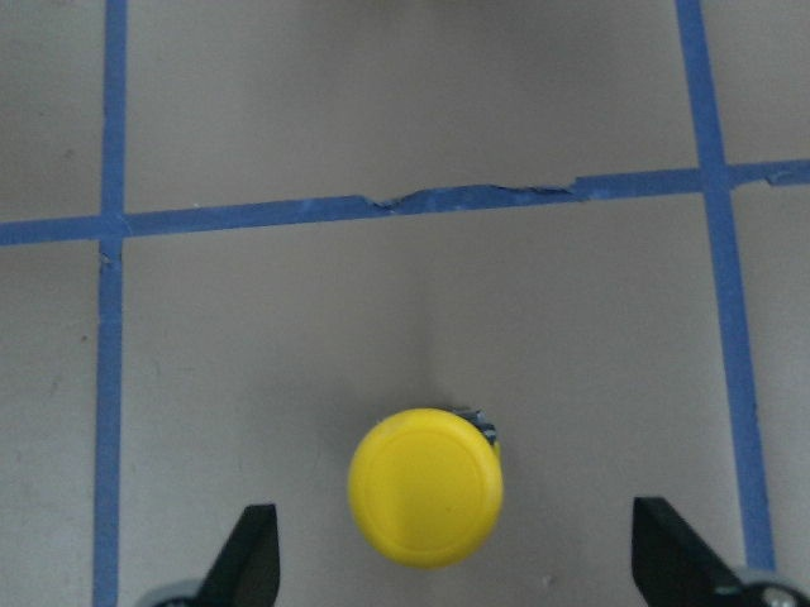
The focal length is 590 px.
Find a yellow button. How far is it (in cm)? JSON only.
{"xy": [425, 483], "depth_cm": 17.1}
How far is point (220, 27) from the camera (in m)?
0.249
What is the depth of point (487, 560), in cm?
21.4
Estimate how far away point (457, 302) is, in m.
0.226
